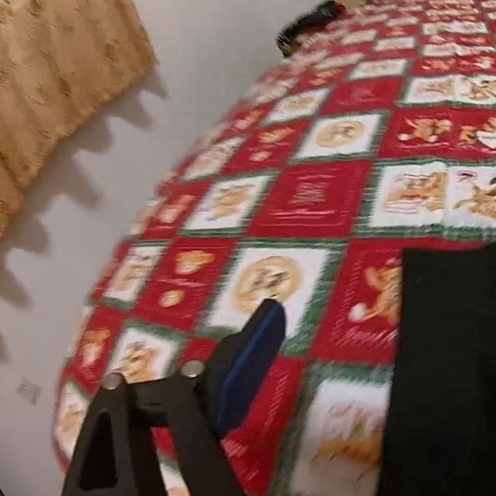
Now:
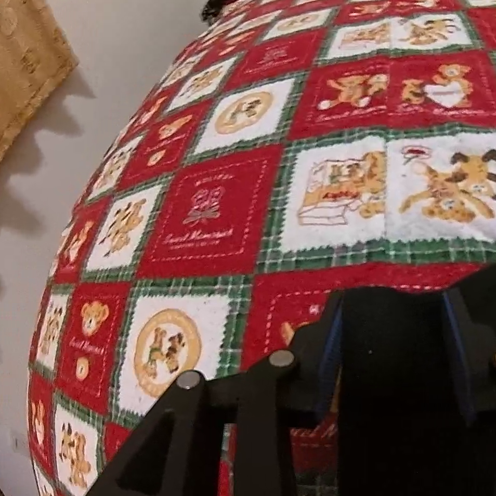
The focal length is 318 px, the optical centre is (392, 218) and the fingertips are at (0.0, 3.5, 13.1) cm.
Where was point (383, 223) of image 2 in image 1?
[441, 215]
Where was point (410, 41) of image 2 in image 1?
[469, 96]
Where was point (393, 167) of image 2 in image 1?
[451, 182]
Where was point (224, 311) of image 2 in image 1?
[324, 258]
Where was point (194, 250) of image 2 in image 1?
[301, 221]
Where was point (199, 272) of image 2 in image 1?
[304, 234]
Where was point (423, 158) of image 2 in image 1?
[472, 179]
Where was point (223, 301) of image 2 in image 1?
[323, 253]
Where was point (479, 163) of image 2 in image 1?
out of view
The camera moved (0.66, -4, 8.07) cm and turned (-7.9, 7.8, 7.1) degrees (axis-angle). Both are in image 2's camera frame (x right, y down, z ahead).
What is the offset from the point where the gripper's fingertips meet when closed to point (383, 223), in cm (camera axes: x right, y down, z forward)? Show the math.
Match in image 1: (441, 215)
Lens distortion: small
Corrected for the turn = (441, 215) rotated by (7.9, -7.8, -7.1) degrees = (394, 168)
Shift in y = 168 − 223 = -55 px
Pixels from centre = 168 − 218 = -50 px
Depth = (focal length × move down − pixels from centre × move ahead) / shift = (318 × (-4) − (-50) × 8.07) / (-55) = (-1272 − (-403.5)) / (-55) = -868.5 / (-55) = 15.8 cm
Right of the camera = (x − centre x) × depth / focal length = (383 − 392) × 15.8 / 318 = -0.4 cm
Down from the camera = (y − centre y) × depth / focal length = (223 − 218) × 15.8 / 318 = 0.2 cm
From the fingertips = (right, down, depth) − fingertips = (-0.4, 0.2, 15.8) − (0.0, 3.5, 13.1) = (-0.4, -3.3, 2.7) cm
Between the fingers? no
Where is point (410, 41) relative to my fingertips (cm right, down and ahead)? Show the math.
Match in image 1: (469, 96)
Lens distortion: too large to triangulate
Estimated depth ≈ 25.7 cm
Right of the camera ≈ 1.6 cm
Down from the camera ≈ -16.1 cm
From the fingertips = (right, down, depth) − fingertips = (1.6, -16.1, 25.7) − (0.0, 3.5, 13.1) = (1.6, -19.6, 12.6) cm
Between the fingers? no
